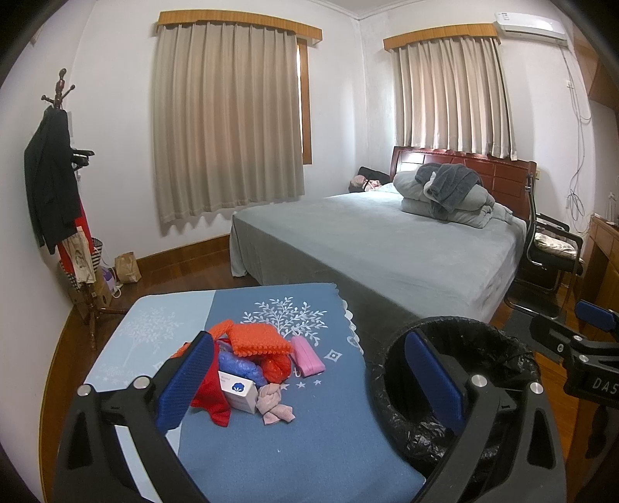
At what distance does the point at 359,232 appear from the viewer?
1216 mm

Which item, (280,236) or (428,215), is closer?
(280,236)

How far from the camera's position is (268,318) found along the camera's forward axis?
1.715 ft

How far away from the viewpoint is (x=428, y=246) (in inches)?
39.31

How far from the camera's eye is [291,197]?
2500 mm

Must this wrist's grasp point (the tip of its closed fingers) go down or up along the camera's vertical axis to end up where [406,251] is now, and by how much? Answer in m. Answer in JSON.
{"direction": "up", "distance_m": 0.085}

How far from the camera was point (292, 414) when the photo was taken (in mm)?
287

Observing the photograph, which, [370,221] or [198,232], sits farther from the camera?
[198,232]

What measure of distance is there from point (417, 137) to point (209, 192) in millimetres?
2352

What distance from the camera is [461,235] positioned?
45.34 inches

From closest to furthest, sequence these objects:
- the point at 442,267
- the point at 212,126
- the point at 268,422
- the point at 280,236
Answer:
the point at 268,422
the point at 442,267
the point at 280,236
the point at 212,126

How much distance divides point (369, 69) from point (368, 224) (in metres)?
2.792

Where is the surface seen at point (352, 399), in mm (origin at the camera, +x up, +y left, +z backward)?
(-212, -67, -320)

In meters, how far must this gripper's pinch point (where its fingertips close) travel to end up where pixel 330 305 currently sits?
0.442

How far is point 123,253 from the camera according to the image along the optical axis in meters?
1.713

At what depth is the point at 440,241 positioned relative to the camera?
1058 millimetres

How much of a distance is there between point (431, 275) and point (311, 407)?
625mm

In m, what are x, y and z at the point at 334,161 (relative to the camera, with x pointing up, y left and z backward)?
(1.293, -0.316, -2.806)

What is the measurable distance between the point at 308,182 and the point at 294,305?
237.0 centimetres

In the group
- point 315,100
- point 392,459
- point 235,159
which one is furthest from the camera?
point 315,100

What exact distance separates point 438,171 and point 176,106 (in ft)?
7.125

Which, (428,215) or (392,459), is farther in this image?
(428,215)

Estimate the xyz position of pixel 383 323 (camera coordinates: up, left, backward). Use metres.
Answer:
(-0.196, -0.245, -0.733)

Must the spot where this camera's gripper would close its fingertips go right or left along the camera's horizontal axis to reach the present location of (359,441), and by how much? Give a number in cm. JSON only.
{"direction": "right", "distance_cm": 6.9}

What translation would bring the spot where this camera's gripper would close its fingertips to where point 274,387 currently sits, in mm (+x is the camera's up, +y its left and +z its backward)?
(-149, 51, -184)

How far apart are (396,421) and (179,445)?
312 mm

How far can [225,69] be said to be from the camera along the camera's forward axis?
5.140 feet
